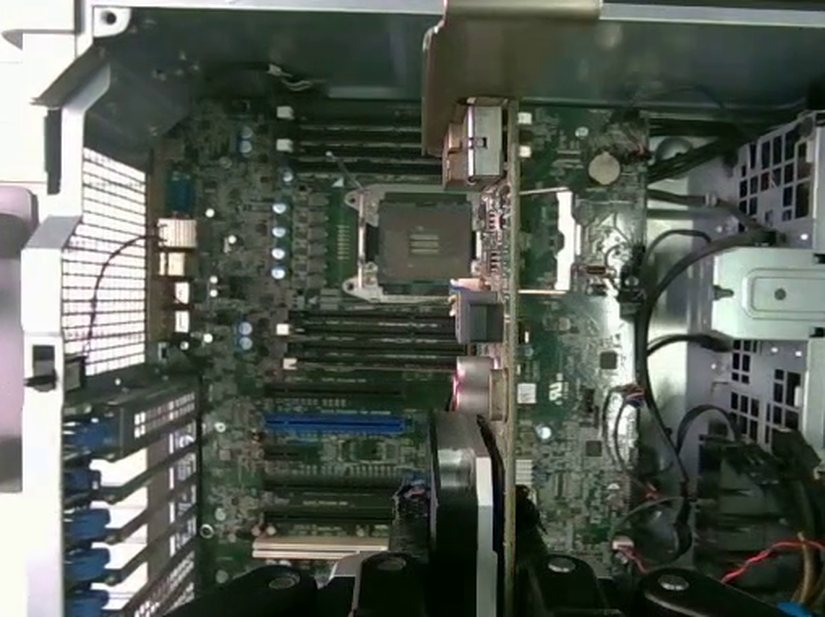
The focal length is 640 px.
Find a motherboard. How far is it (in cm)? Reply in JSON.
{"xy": [342, 264], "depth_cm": 40.9}
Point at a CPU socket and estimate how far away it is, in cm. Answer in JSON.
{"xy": [417, 229], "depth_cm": 40.7}
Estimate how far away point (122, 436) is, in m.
0.306
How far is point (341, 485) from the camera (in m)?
0.415
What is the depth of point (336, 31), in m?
0.285
